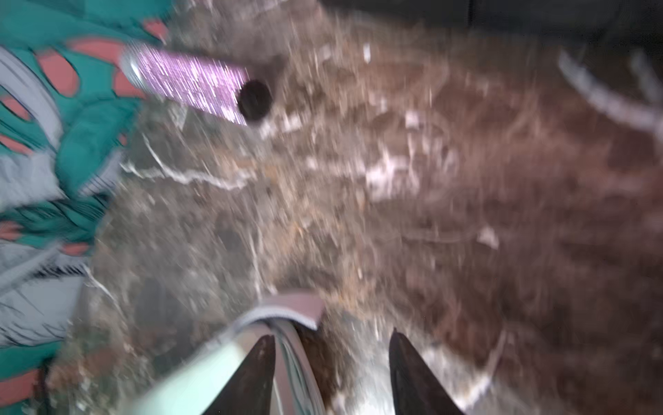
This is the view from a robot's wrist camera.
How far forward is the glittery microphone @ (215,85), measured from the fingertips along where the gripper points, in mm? 153 mm.
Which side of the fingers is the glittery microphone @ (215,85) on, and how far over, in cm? 9.9 cm to the left.
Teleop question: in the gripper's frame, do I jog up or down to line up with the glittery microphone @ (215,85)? Up.
